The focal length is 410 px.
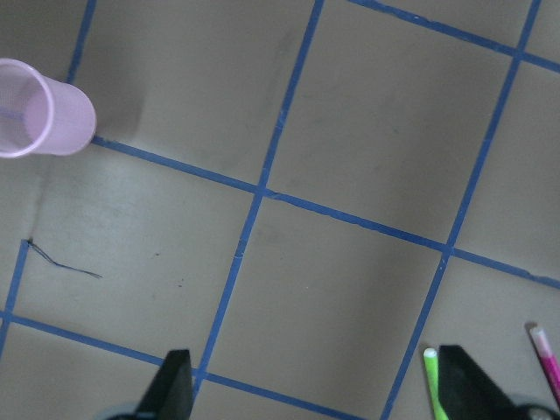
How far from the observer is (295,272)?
491 mm

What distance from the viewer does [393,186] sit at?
481mm

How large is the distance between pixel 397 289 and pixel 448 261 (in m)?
0.070

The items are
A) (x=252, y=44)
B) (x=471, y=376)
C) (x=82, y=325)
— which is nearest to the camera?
(x=471, y=376)

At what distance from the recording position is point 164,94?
18.32 inches

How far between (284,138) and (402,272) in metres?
0.215

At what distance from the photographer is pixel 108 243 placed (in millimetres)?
484

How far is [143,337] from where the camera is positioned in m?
0.498

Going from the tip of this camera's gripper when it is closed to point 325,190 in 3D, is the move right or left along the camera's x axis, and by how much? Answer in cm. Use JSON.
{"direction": "right", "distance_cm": 3.9}

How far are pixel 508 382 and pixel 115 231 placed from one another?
52.1cm

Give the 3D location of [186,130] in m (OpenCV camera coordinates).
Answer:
(-0.110, -0.092, 0.470)

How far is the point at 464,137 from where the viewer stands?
476mm

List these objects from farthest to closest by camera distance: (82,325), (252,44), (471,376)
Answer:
(82,325) → (252,44) → (471,376)

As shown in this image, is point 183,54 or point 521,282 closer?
point 183,54

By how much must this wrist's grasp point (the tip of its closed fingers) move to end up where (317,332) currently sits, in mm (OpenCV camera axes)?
(32, 92, 339)

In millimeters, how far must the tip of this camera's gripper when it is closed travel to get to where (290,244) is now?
327

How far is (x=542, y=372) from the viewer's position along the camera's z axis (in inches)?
20.04

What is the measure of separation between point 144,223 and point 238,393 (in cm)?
24.0

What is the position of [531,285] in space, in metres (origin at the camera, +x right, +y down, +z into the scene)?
(0.306, 0.093, 0.497)

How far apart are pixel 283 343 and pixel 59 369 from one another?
0.914ft

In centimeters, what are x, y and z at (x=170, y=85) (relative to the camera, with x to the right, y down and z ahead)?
(-12.7, -14.2, 46.4)

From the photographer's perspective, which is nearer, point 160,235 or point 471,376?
point 471,376

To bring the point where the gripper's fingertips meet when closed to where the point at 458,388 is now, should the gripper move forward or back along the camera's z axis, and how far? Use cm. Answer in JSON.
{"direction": "back", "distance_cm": 3.1}

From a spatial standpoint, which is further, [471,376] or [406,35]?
[406,35]

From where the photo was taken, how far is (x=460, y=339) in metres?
0.503

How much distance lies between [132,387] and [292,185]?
0.319 meters

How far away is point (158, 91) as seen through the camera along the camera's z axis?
465mm
